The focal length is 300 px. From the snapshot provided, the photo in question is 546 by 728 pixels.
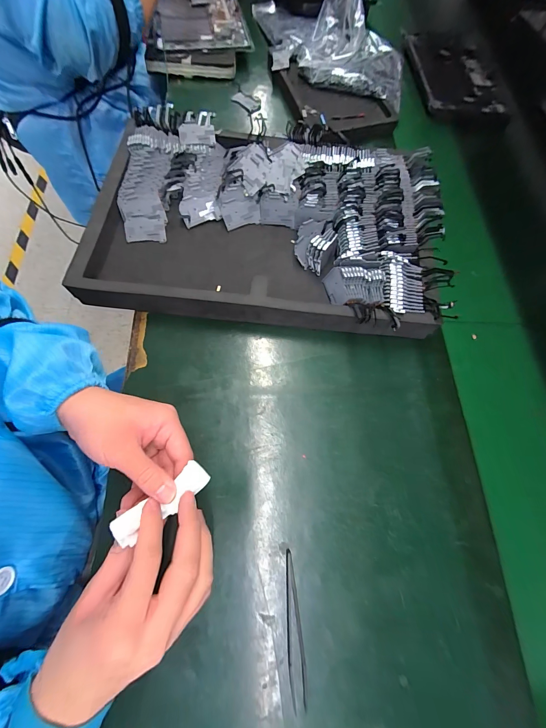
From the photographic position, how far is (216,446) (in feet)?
1.027

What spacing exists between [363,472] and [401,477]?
0.042 meters

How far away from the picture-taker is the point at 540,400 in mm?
381

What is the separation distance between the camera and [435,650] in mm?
267

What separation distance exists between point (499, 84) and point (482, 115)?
0.126 meters

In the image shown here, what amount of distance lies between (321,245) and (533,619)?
1.433 ft

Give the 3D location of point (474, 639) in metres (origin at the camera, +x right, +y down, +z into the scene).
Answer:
(0.184, 0.251, 0.270)

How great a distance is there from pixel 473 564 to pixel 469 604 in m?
0.034

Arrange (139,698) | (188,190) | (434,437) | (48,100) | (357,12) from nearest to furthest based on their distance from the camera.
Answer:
(139,698) < (434,437) < (188,190) < (357,12) < (48,100)

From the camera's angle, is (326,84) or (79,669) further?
(326,84)

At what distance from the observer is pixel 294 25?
0.561 m

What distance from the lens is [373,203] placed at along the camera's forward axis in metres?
0.397

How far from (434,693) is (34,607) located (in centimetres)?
37.1

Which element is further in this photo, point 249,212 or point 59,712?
point 249,212

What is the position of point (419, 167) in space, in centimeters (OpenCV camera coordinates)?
(20.6, -27.7, 41.8)

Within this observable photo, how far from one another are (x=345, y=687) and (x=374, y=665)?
30 mm

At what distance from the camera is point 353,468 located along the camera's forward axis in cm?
31.4

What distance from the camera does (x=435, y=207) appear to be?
386 mm

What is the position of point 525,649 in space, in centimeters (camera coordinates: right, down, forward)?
(23.1, 26.1, 27.1)

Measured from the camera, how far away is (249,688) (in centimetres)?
24.7

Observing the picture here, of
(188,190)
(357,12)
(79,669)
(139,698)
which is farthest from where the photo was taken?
(357,12)

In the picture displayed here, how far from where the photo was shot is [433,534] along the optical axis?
298 mm

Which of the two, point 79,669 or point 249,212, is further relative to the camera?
point 249,212
